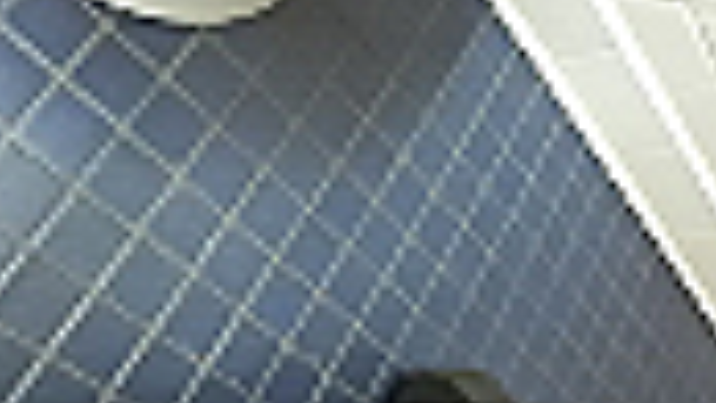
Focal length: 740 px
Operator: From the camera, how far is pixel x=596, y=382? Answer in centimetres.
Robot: About 88.7 cm from the camera.
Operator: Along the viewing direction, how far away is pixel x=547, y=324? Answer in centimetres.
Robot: It's 83.3 cm away.
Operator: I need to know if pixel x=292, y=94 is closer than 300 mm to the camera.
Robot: No
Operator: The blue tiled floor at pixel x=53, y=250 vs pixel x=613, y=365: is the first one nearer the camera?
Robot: Yes
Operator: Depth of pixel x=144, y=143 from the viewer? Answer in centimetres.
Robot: About 56.5 cm.
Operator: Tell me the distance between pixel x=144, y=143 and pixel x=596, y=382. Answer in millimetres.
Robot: Roughly 618 mm in a straight line.
